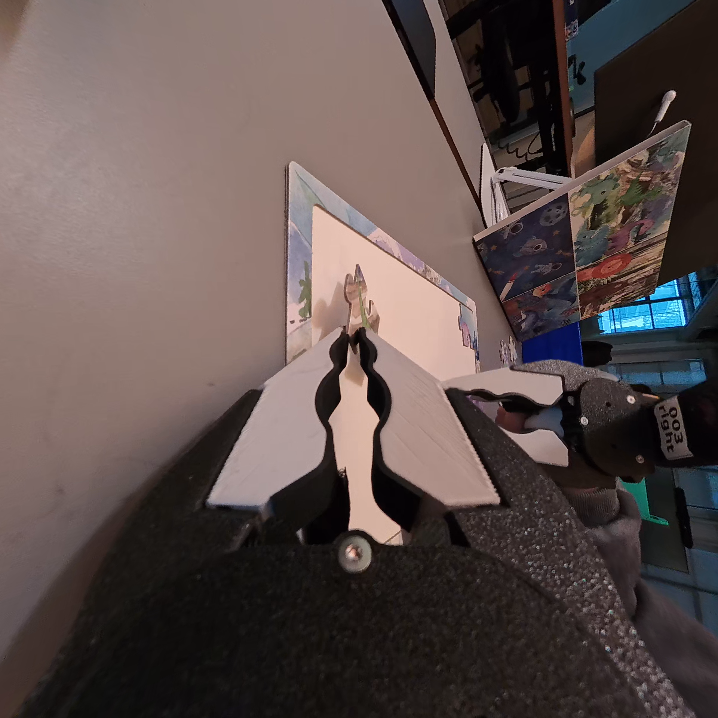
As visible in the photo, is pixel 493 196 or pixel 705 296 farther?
pixel 705 296

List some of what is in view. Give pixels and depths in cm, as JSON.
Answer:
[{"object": "green tree", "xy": [305, 291], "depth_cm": 14.5}, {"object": "picture-covered puzzle box", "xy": [582, 248], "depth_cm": 42.2}]

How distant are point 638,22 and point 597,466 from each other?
153.21 inches

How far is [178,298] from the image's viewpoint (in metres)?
0.10

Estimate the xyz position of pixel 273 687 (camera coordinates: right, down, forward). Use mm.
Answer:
(-11, 42, 38)

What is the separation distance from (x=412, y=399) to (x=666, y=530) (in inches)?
273.78

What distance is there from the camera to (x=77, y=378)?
0.08 meters

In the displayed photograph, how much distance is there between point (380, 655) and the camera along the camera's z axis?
4.1cm

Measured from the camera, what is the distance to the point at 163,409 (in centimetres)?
9.3

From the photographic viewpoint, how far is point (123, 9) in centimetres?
9.3

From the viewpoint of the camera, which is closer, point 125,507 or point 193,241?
point 125,507

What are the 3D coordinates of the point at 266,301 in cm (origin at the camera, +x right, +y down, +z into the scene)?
(-3.9, -2.4, 12.7)

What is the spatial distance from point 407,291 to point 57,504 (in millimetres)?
215

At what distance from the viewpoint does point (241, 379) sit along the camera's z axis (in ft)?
0.38

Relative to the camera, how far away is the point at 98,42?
8.7 centimetres

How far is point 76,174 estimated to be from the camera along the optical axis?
81 mm

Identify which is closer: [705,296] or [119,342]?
[119,342]

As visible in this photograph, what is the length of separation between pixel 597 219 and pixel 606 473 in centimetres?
33.5
